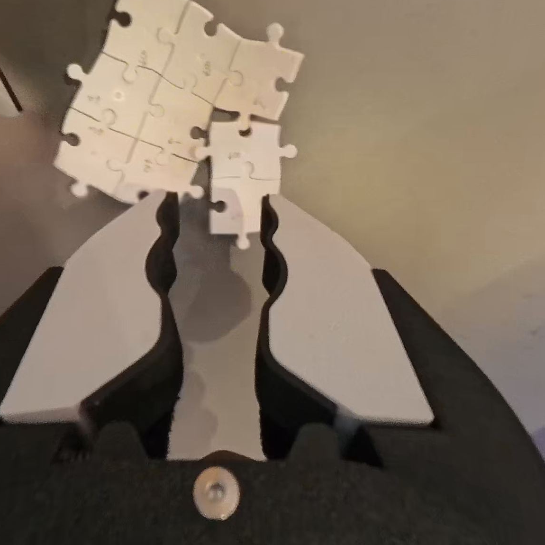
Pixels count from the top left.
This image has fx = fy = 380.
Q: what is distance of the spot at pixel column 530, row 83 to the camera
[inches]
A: Approximately 7.1 inches.
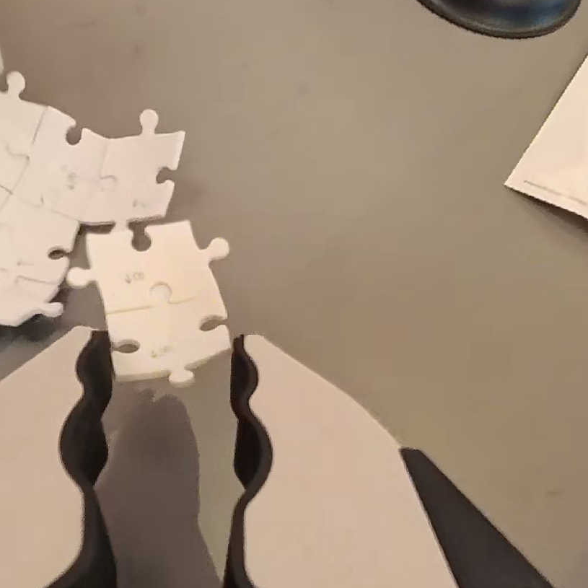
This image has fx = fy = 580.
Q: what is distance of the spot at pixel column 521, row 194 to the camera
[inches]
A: Approximately 9.7 inches.
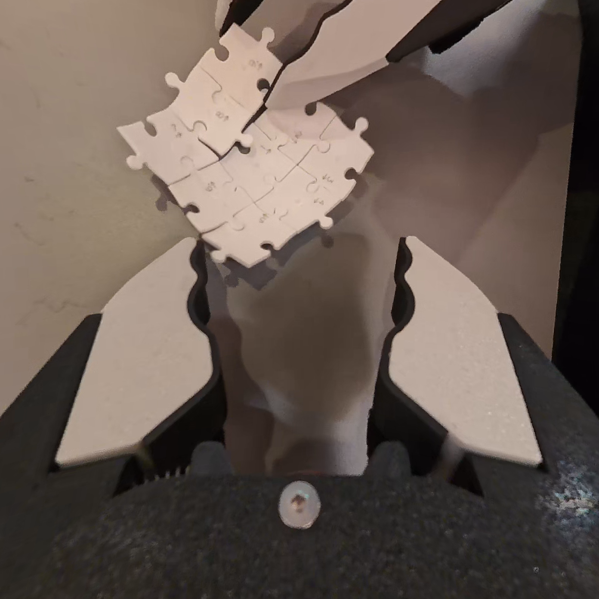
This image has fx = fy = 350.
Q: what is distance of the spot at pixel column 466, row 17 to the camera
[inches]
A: Approximately 3.9 inches.
